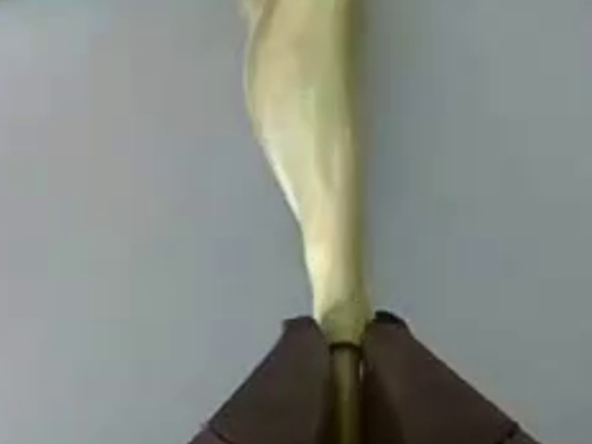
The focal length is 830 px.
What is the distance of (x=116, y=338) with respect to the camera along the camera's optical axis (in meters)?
0.14

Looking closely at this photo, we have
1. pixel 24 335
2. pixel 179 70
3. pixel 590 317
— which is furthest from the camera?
pixel 179 70

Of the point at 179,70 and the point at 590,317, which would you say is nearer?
the point at 590,317

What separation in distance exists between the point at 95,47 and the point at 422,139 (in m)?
0.08

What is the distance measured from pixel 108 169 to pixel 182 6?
4.5cm

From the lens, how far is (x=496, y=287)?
130 millimetres

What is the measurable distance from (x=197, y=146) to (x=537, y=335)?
0.237ft

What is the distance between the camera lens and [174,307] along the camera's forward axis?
0.465ft

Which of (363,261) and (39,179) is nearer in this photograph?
(363,261)

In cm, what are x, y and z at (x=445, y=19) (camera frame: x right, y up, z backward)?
(2.9, 3.9, -16.1)

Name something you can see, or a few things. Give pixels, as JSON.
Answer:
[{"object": "long leaf", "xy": [312, 80]}]

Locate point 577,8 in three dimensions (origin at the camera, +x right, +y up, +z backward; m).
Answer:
(0.052, 0.040, -0.155)

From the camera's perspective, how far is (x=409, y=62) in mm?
158

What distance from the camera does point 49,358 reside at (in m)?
0.14

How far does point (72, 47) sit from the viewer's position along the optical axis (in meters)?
0.18

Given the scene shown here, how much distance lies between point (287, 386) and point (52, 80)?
0.12 meters

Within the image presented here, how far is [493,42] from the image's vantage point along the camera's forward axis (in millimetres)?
156

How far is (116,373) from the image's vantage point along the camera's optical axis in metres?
0.14
